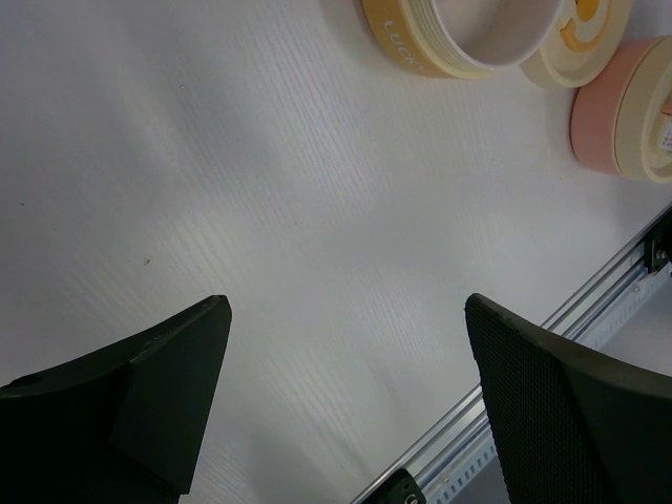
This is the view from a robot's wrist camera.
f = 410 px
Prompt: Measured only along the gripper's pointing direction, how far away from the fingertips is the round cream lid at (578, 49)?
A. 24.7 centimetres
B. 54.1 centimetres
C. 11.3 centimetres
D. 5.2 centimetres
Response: A.

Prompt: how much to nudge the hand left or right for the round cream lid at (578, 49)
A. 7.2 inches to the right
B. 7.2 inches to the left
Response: A.

